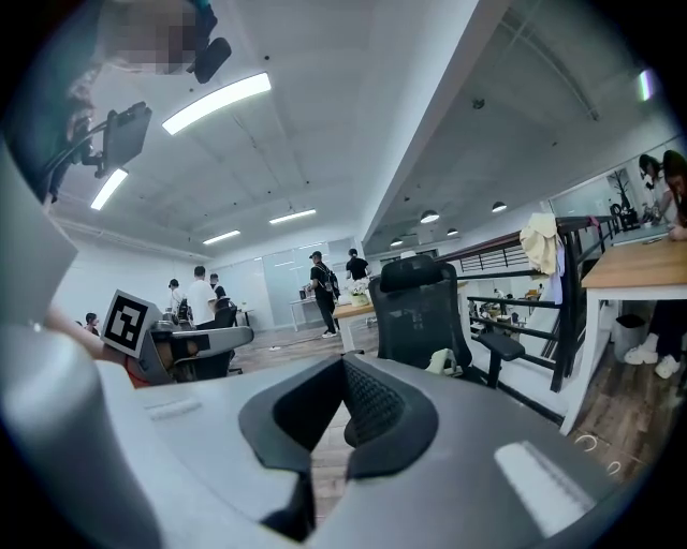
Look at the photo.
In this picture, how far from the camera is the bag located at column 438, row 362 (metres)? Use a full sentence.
The camera's distance to the bag located at column 438, row 362 comes out to 0.52m.
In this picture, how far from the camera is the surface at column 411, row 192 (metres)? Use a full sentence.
The camera's distance to the surface at column 411, row 192 comes out to 4.23m.
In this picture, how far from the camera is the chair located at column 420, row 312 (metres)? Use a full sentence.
The camera's distance to the chair located at column 420, row 312 comes out to 0.80m.
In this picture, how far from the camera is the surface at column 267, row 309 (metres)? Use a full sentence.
The camera's distance to the surface at column 267, row 309 comes out to 4.56m.
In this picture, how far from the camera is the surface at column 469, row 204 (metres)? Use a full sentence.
The camera's distance to the surface at column 469, row 204 comes out to 4.72m.
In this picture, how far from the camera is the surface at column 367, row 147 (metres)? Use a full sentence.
The camera's distance to the surface at column 367, row 147 comes out to 2.45m.
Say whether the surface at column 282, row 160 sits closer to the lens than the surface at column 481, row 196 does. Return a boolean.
True
